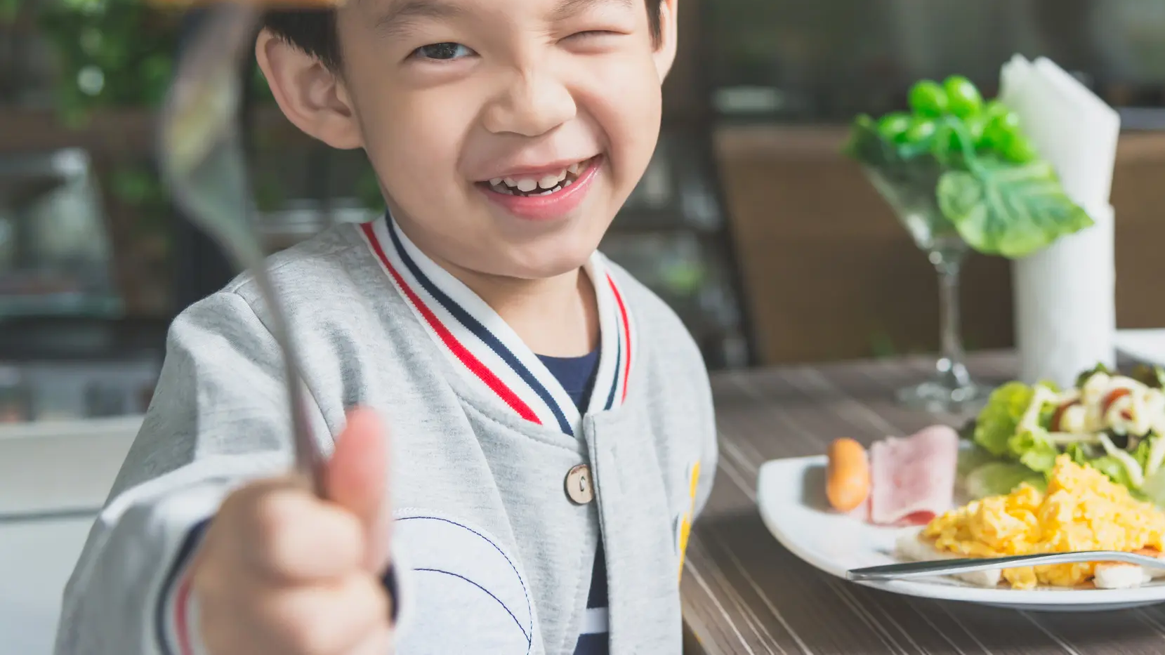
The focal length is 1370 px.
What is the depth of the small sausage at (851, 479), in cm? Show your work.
Edges: (848, 438), (848, 512)
Actual span ≈ 4.4 cm
Span in the image = 512 - 438 = 74 px
Depth = focal length * actual span / span in the image = 1370 * 4.4 / 74 = 81.5 cm
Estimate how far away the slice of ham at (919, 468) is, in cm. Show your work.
Edges: (922, 430), (922, 523)
Actual span ≈ 5.5 cm
Span in the image = 523 - 430 = 93 px
Depth = focal length * actual span / span in the image = 1370 * 5.5 / 93 = 81.0 cm
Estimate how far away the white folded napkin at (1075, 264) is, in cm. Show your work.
Edges: (1045, 57), (1068, 387)
Actual span ≈ 25.8 cm
Span in the image = sqrt((1068 - 1045)^2 + (387 - 57)^2) = 331 px
Depth = focal length * actual span / span in the image = 1370 * 25.8 / 331 = 106.8 cm
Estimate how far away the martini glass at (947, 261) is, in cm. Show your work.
Edges: (911, 166), (950, 413)
Actual span ≈ 20.2 cm
Span in the image = sqrt((950 - 911)^2 + (413 - 166)^2) = 250 px
Depth = focal length * actual span / span in the image = 1370 * 20.2 / 250 = 110.7 cm
